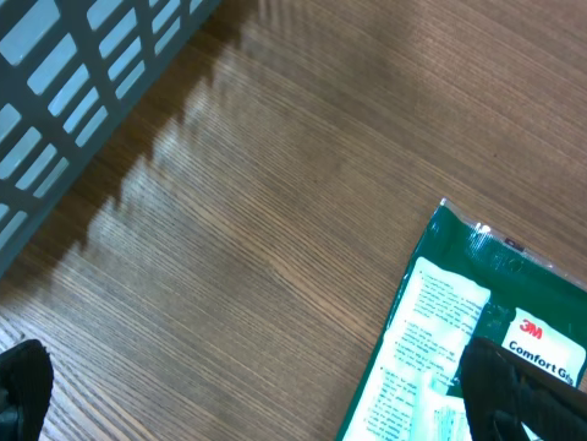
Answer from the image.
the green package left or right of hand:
right
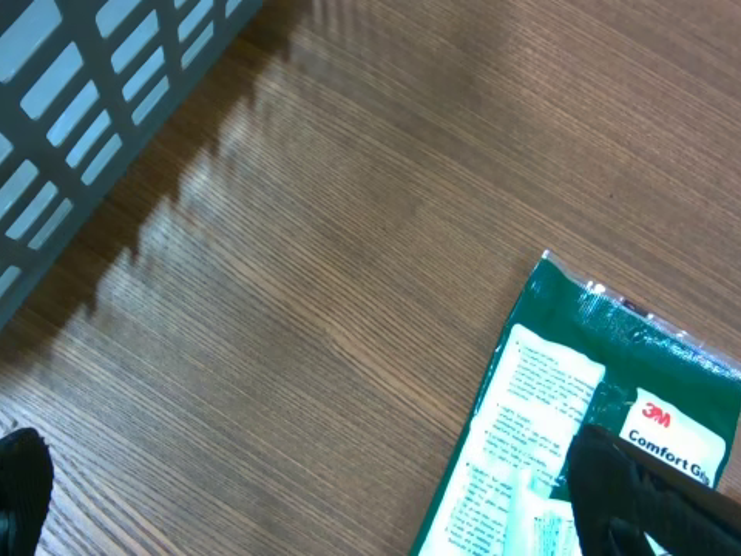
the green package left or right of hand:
right
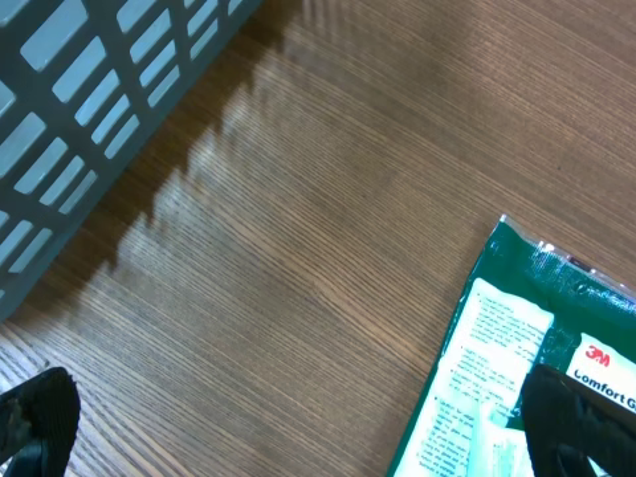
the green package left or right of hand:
right
